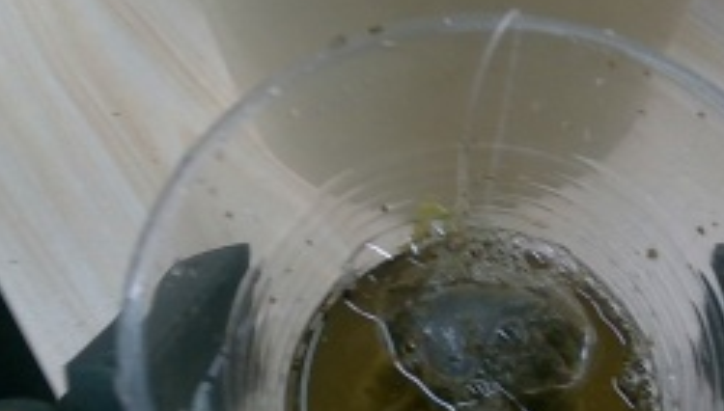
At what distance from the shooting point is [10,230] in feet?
0.634

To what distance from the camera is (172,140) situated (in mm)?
205

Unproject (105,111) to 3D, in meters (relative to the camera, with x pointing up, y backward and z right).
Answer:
(0.030, -0.216, -0.083)

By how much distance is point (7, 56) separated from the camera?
238 millimetres

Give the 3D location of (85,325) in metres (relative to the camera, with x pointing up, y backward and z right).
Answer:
(-0.032, -0.171, -0.072)

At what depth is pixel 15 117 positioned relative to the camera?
0.220m

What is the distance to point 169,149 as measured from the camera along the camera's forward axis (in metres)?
0.203

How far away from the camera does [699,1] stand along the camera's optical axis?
0.215 m

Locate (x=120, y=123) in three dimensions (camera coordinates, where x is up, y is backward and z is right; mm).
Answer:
(26, -212, -77)

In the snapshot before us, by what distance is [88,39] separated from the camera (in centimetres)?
23.8

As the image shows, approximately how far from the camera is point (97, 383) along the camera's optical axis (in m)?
0.071

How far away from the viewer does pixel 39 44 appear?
239 mm
